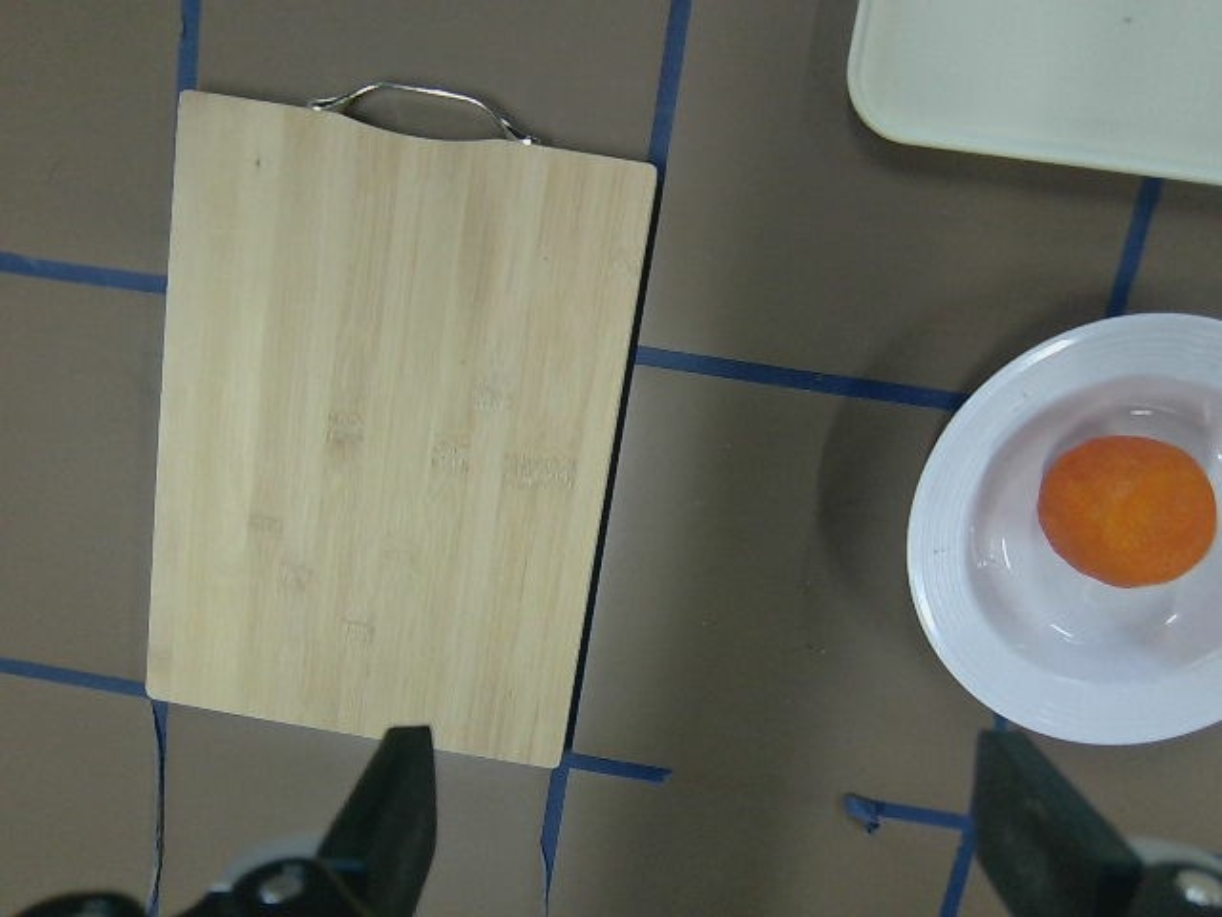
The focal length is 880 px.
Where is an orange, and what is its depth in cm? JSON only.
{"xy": [1127, 501], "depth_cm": 39.8}
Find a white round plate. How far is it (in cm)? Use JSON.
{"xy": [1083, 660], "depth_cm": 46.9}
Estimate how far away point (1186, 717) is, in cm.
46.0
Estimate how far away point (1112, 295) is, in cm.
44.4
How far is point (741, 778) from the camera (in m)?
0.511
